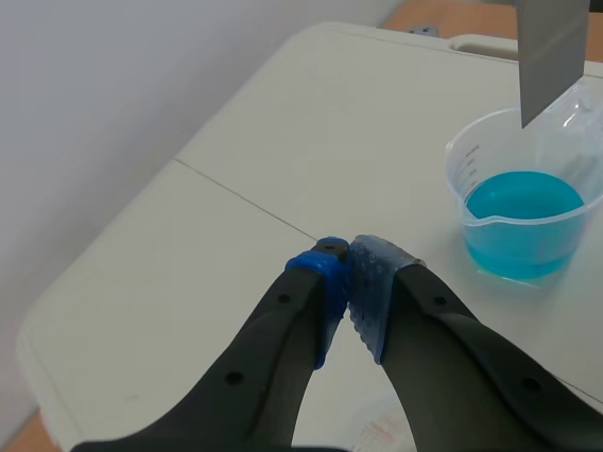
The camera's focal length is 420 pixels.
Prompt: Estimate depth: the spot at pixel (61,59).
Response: ~516 mm

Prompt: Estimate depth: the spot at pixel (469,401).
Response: ~68 mm

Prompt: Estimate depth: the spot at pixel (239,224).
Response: ~415 mm

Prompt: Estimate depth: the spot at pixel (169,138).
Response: ~653 mm

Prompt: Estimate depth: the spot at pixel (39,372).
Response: ~402 mm

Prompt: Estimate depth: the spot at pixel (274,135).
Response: ~470 mm

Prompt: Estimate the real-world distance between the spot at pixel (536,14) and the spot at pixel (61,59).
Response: ~527 mm

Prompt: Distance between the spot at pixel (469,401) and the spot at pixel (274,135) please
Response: ~427 mm

